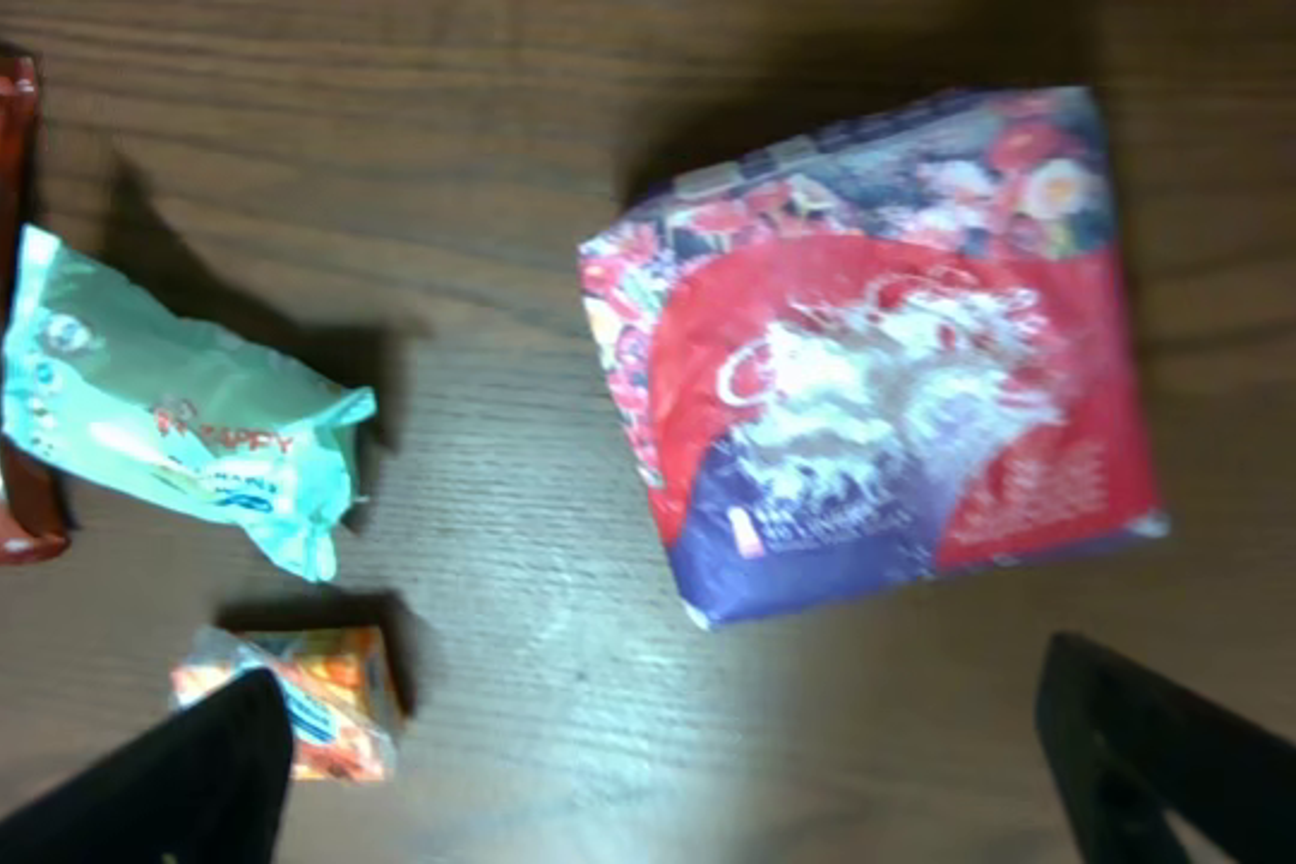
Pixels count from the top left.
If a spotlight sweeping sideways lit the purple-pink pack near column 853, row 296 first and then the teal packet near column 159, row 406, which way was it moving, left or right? left
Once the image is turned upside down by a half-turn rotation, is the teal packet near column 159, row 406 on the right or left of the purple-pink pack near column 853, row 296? right
